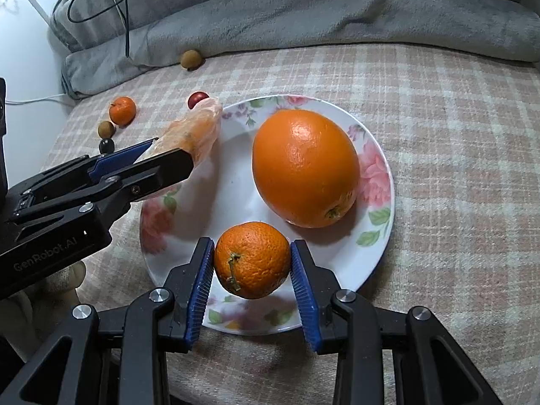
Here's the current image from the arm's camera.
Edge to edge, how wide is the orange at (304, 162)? 6.0 centimetres
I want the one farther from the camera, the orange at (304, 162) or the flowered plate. the flowered plate
